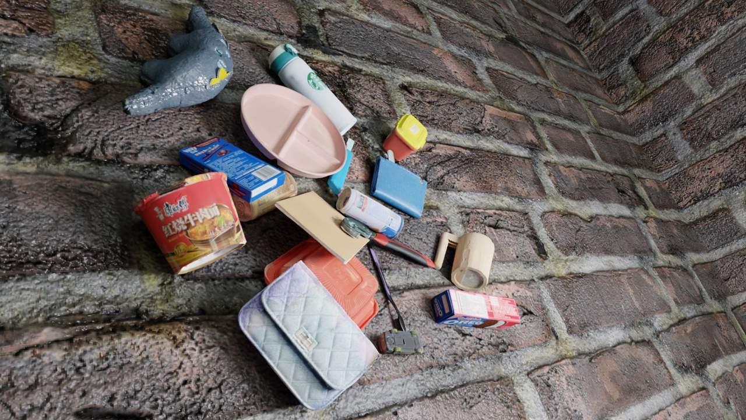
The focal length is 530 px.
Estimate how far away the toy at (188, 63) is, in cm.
95.2
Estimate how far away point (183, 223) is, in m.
0.720
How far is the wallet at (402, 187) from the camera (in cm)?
118.2
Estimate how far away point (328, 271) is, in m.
0.858
